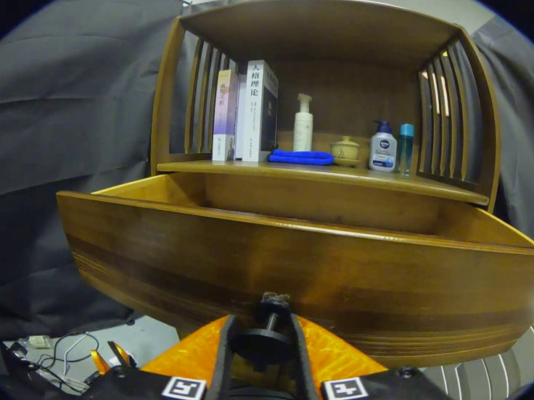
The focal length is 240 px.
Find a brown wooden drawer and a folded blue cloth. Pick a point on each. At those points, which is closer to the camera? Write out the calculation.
Brown wooden drawer: pixel (305, 274), depth ≈ 13.1 cm
Folded blue cloth: pixel (300, 157), depth ≈ 46.6 cm
Compare the depths: 13.1 < 46.6
Closer to the camera: brown wooden drawer
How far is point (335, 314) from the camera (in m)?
0.136
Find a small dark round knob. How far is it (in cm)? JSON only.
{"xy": [264, 338], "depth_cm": 11.3}
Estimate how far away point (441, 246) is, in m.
0.101
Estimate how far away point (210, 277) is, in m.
0.154
